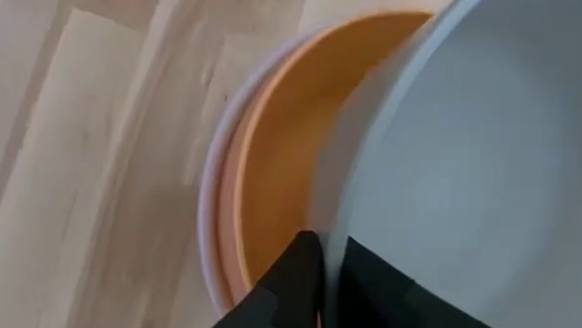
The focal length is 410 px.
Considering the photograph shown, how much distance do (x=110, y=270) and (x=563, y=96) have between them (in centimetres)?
22.6

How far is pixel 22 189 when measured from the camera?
0.712 ft

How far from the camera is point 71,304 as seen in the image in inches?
8.51

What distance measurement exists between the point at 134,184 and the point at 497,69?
19.1cm

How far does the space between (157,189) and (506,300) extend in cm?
18.3

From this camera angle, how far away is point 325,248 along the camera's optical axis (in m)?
0.090

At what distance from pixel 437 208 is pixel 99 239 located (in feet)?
0.589

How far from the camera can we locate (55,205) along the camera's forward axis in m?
0.221

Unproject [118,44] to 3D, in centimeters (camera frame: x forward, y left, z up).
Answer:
(24.2, 10.3, 7.1)

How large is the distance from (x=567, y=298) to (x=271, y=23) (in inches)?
8.59

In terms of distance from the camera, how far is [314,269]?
80 millimetres

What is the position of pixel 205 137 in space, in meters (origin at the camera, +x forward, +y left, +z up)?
(0.249, 0.052, 0.016)

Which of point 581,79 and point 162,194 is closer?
point 581,79

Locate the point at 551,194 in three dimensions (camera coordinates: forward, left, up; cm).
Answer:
(15.2, -9.5, -1.1)

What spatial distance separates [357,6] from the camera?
29.1 centimetres

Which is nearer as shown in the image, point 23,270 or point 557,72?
point 557,72

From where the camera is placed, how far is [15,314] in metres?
0.208

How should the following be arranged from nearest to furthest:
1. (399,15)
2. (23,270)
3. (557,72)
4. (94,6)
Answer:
1. (557,72)
2. (399,15)
3. (23,270)
4. (94,6)

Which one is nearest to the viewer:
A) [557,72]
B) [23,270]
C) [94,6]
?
[557,72]

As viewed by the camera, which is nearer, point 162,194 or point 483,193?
point 483,193

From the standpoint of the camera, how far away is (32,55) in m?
0.228

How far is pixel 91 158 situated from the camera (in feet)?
0.752
